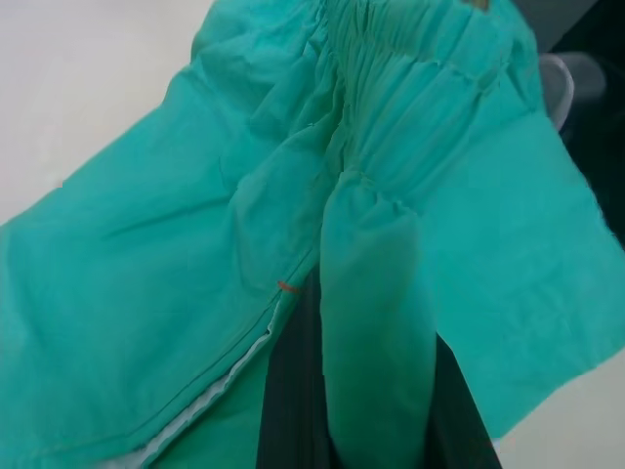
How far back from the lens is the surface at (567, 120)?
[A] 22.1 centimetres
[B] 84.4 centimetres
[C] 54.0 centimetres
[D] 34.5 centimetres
D

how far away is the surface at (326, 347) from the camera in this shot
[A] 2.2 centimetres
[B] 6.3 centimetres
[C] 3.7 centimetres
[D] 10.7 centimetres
B

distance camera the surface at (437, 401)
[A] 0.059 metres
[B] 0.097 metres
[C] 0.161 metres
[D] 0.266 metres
A

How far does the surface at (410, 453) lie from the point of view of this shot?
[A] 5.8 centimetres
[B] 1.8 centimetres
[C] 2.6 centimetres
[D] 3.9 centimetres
A

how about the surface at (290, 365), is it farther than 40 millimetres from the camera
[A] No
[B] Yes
B

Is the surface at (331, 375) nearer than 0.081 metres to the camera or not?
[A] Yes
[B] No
A

